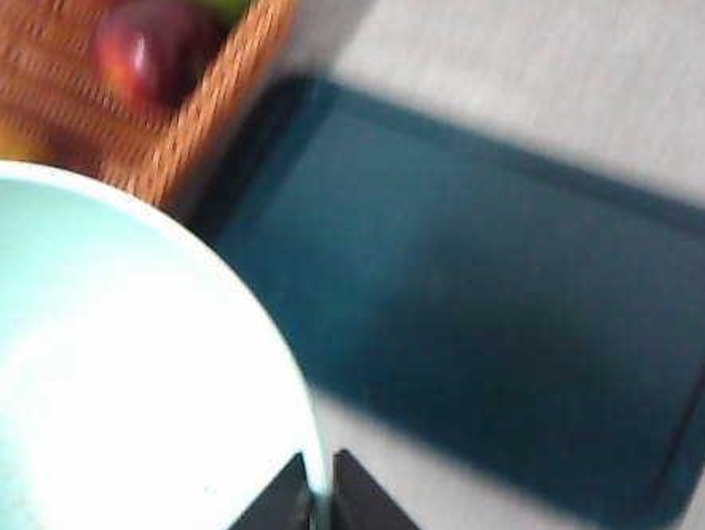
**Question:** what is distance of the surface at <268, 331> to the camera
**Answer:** 10.8 centimetres

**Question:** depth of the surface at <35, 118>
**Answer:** 41.3 centimetres

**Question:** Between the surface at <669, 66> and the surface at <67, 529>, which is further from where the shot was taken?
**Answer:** The surface at <669, 66>

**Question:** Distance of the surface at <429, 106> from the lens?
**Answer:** 38.6 centimetres

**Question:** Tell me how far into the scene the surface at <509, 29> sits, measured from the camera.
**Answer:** 39.6 centimetres

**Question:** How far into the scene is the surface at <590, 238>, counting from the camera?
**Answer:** 34.6 centimetres

